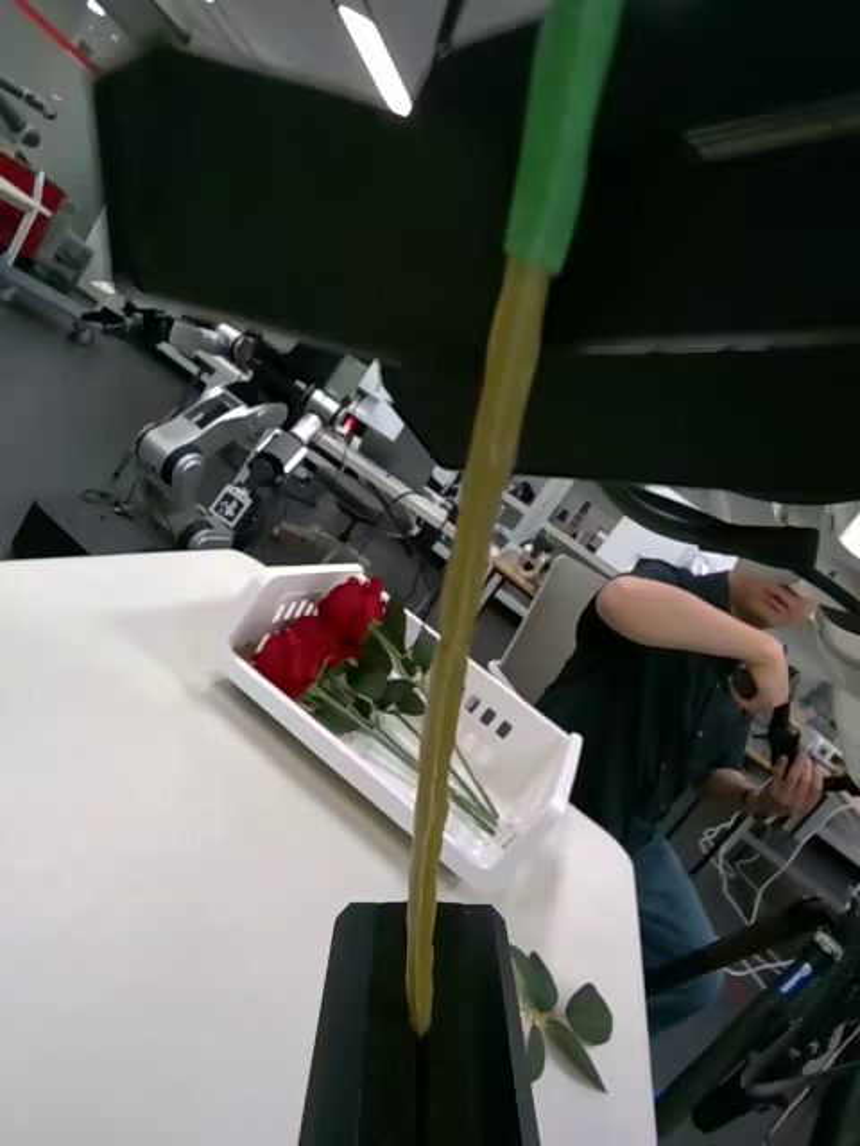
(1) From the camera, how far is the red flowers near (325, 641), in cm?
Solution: 75.0 centimeters
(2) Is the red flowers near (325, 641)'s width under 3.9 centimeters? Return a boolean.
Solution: False
